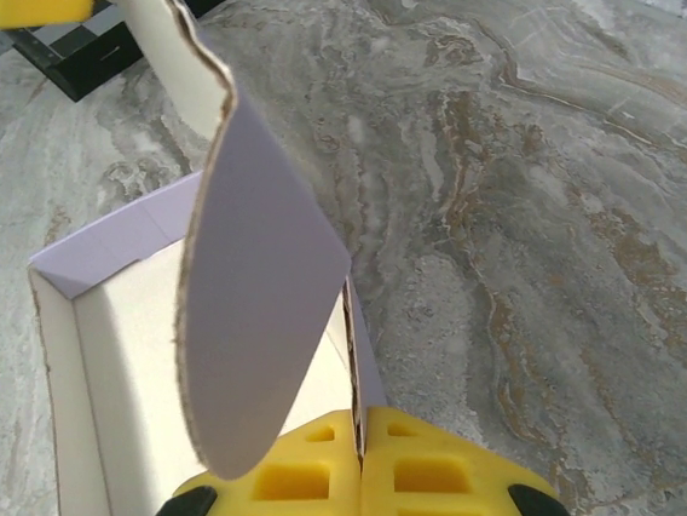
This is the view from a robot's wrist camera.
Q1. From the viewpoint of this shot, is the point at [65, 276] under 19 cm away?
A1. No

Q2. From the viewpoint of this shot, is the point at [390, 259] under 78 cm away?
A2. Yes

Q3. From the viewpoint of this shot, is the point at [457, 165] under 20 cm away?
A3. No

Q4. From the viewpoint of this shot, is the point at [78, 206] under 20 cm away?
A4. No

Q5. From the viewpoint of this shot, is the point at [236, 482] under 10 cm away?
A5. Yes

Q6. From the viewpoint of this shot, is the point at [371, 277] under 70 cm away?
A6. Yes

